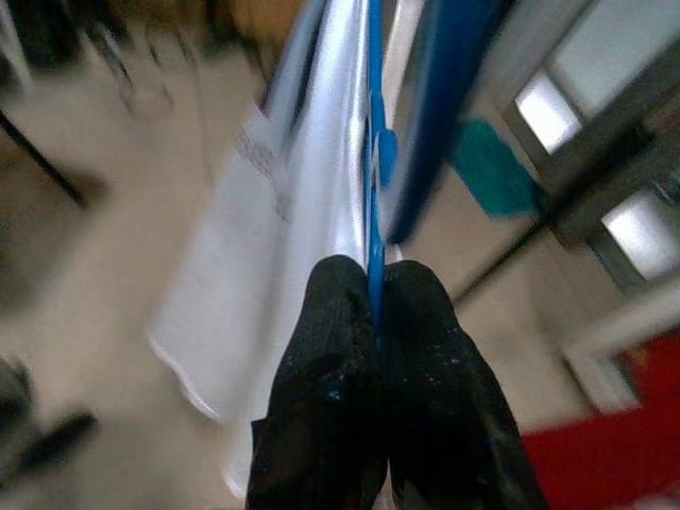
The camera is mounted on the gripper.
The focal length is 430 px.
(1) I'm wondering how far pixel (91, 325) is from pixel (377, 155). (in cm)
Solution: Looks like 90.9 cm.
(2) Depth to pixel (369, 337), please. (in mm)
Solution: I'd say 67 mm.
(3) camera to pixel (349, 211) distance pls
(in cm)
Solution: I'd say 12.9 cm.
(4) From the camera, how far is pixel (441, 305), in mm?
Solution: Approximately 77 mm.
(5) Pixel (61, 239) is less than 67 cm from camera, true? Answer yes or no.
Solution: no
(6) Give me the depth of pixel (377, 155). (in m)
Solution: Somewhere near 0.098 m.
